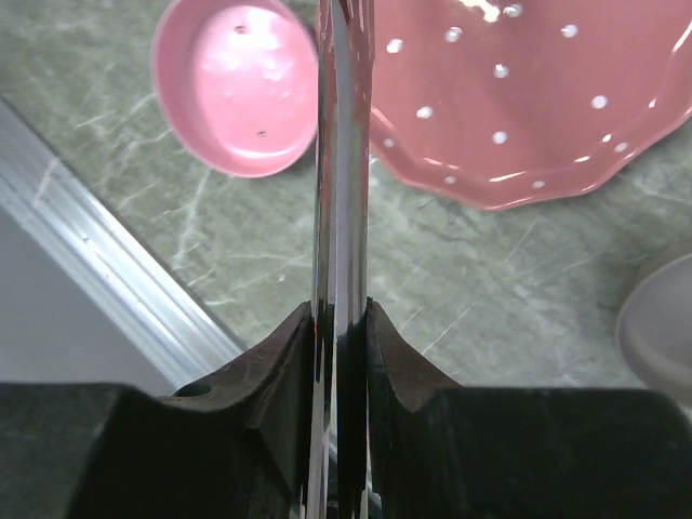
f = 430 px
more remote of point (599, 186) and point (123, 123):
Point (123, 123).
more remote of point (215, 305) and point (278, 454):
Point (215, 305).
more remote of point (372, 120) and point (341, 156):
Point (372, 120).
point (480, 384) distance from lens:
29 cm.
